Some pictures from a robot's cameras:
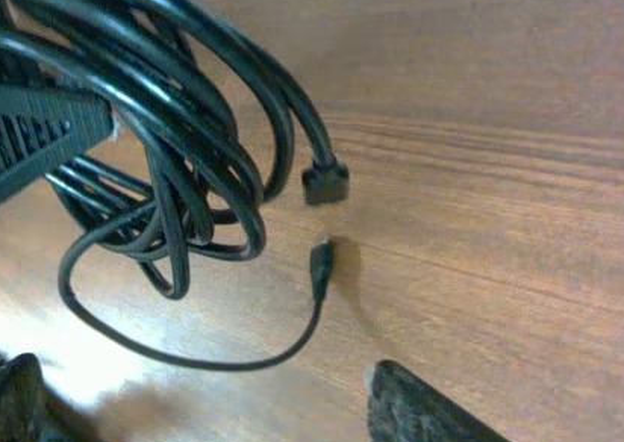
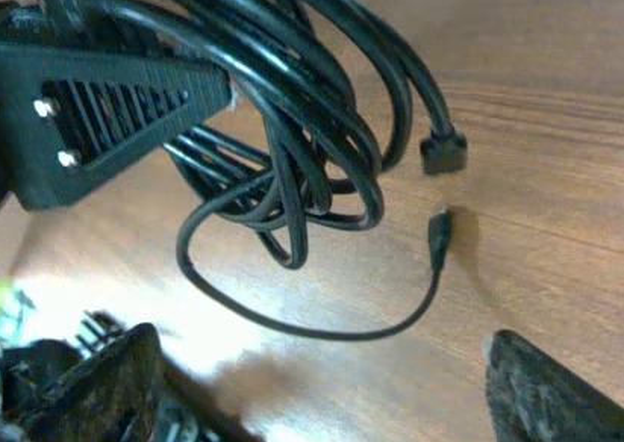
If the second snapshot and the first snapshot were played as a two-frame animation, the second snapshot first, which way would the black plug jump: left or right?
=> Left
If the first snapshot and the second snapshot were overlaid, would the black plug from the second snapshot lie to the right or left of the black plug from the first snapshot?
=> Right
